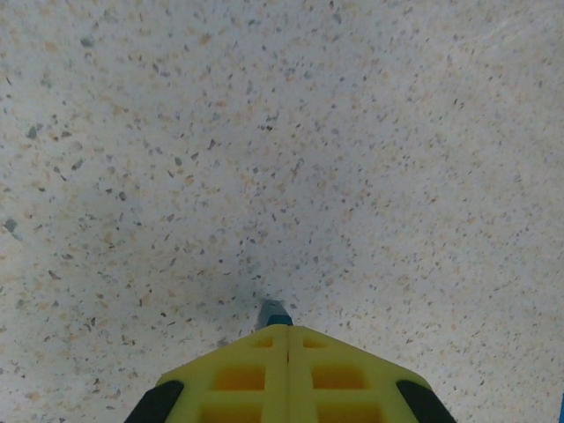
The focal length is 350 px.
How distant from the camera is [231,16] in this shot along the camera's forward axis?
14.5cm

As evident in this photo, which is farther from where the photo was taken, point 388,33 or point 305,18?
point 388,33

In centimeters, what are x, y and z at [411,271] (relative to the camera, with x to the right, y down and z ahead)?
(7.4, 3.3, 19.8)

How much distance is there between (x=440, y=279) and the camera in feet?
0.69

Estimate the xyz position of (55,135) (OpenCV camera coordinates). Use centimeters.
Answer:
(-7.8, -2.7, 11.7)

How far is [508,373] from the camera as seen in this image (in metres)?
0.25

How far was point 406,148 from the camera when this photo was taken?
0.20 meters

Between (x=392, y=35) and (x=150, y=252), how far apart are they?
16.8cm

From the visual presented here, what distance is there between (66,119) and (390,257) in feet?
0.54

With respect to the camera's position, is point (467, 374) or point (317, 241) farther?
point (467, 374)

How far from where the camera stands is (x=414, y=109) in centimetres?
19.7

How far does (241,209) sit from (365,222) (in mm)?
69

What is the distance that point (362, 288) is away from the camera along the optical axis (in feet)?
0.60

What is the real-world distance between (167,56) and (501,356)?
280mm

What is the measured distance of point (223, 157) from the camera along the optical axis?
14.5 centimetres

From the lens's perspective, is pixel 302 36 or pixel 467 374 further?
pixel 467 374

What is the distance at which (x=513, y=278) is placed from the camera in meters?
0.25
